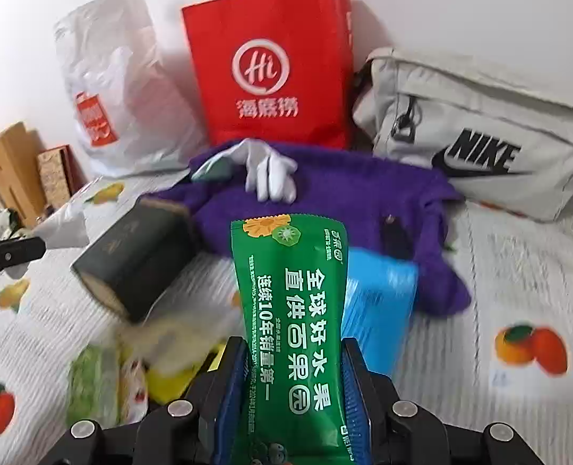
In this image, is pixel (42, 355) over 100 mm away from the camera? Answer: Yes.
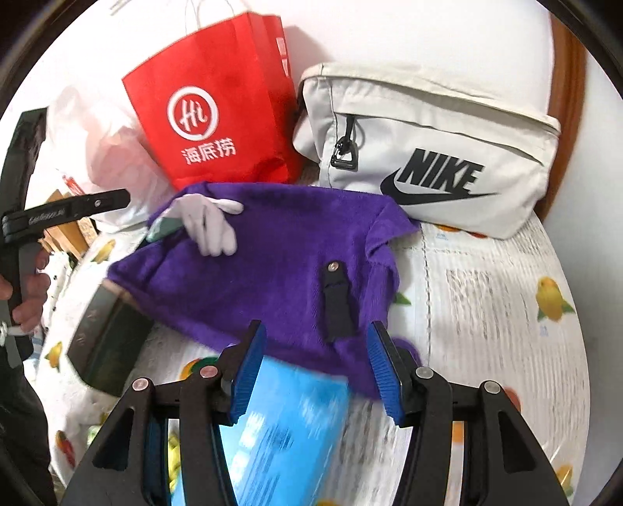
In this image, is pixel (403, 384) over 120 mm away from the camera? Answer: No.
